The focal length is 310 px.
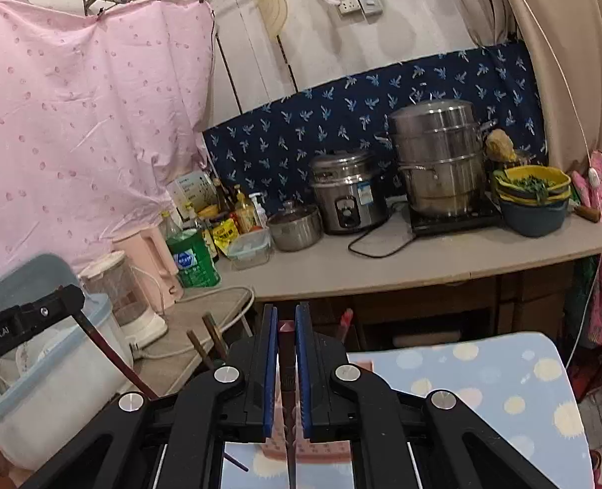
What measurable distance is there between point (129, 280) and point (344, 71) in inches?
43.69

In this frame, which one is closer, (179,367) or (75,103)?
(179,367)

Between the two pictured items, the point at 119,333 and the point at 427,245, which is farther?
the point at 427,245

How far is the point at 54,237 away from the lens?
628 millimetres

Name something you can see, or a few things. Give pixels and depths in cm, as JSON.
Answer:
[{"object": "spotted tablecloth", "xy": [485, 392], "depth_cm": 37.7}]

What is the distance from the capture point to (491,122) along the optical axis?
0.92 metres

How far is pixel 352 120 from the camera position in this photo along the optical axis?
1113mm

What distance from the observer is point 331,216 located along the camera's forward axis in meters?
1.02

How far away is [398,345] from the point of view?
1147 mm

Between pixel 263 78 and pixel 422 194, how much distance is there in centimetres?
88.1

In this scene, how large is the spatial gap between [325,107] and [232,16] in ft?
2.17

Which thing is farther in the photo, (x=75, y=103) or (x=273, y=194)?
(x=273, y=194)

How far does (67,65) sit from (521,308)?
62.75 inches

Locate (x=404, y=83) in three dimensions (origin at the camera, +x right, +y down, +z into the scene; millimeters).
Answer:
(392, -592, 991)

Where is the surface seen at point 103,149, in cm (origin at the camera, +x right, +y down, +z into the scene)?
(-62.7, -30.3, 80.4)

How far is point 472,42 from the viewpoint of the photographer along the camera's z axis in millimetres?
922

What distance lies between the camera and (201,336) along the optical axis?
656mm

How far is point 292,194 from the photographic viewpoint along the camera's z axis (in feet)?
4.49
